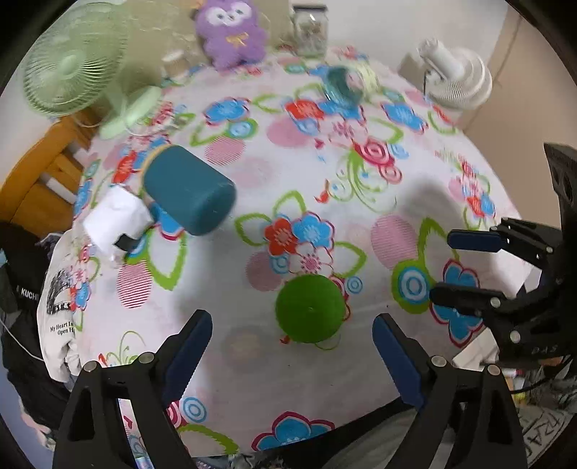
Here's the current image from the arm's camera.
Work out how far the spot at column 192, row 365 is from the camera's viewpoint. Roughly is fine.

85 mm

what is distance of the teal cup located at column 189, row 189 to the camera
Roughly is fine.

178 mm

distance from the teal cup located at column 189, row 189 to the spot at column 192, row 365? Roughly is fine.

149 mm

Quick one: depth of the green cup located at column 308, row 307? Roughly is fine.

148 mm

How far does the spot at column 325, row 370 sit from the green cup located at column 308, row 307? Roughly is fine.

75 mm

I'd like to know the distance between the spot at column 163, row 123 and the spot at column 444, row 263. Roughly is fine.

466 mm

